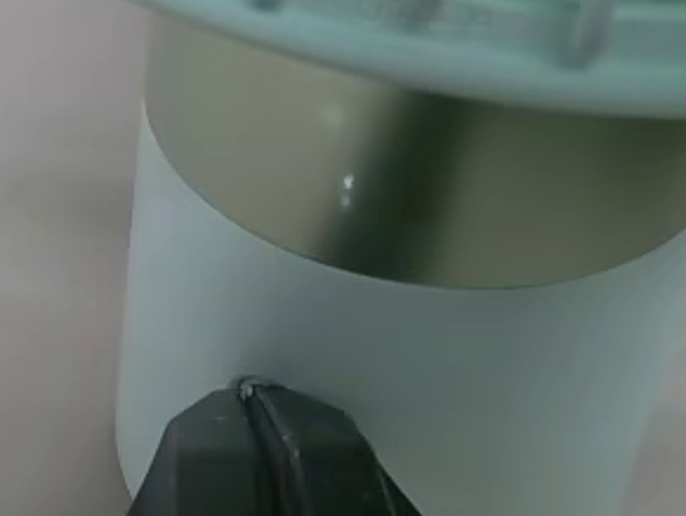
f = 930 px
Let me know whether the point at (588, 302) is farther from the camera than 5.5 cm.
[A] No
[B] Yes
[B] Yes
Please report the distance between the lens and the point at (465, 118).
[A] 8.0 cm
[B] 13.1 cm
[A] 8.0 cm
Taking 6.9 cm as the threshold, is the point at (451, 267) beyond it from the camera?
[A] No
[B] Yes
[B] Yes
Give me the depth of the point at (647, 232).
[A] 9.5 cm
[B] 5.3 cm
[A] 9.5 cm
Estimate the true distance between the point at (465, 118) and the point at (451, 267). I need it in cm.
1.4 cm
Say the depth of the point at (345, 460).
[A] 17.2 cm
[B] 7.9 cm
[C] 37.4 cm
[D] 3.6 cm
[B] 7.9 cm
